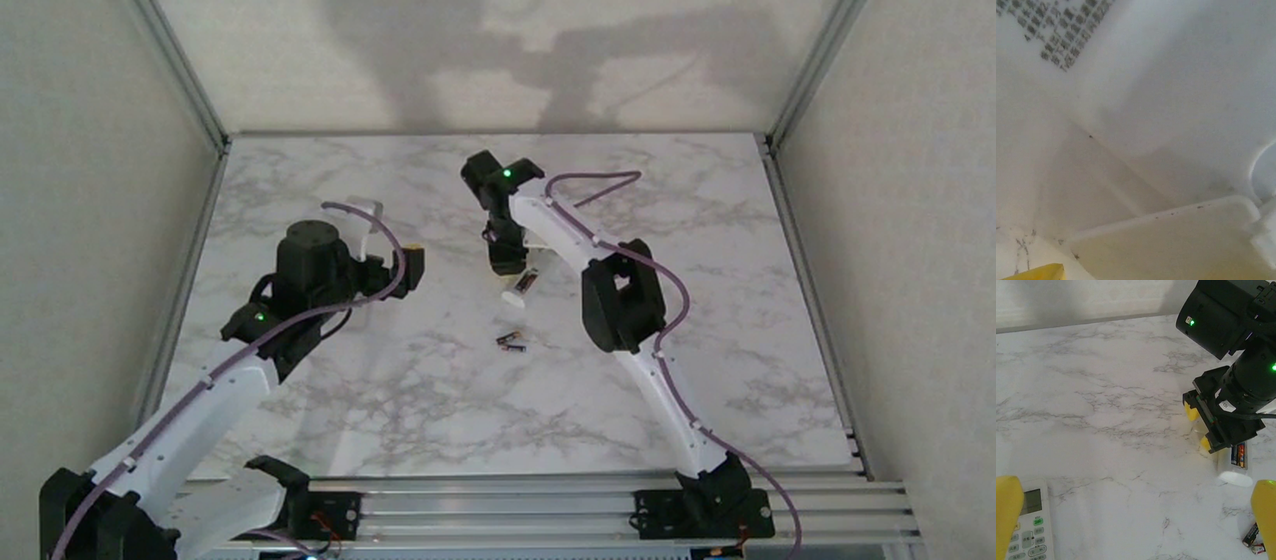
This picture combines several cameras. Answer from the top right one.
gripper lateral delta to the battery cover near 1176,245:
Right 0.013 m
